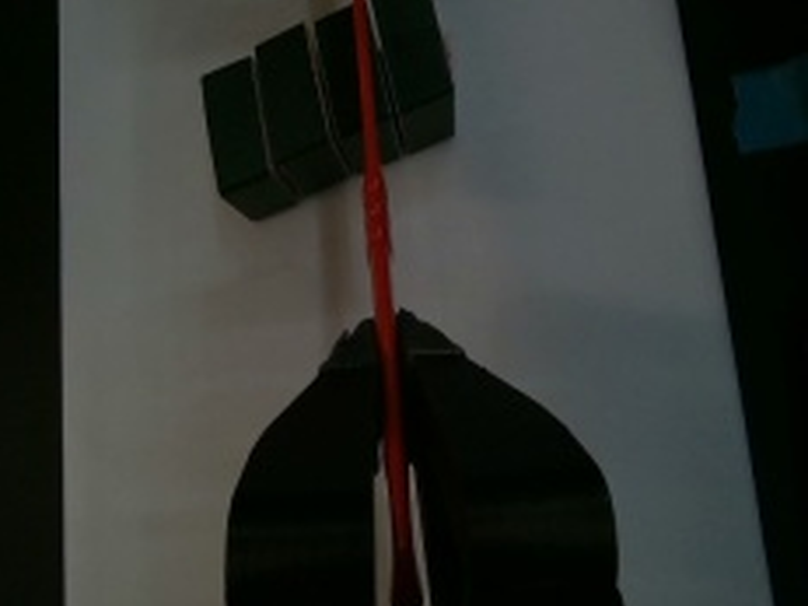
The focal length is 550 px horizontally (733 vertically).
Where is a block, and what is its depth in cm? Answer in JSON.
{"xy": [417, 68], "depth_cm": 18.3}
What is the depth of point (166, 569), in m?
0.212
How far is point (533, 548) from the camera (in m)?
0.071
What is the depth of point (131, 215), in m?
0.235
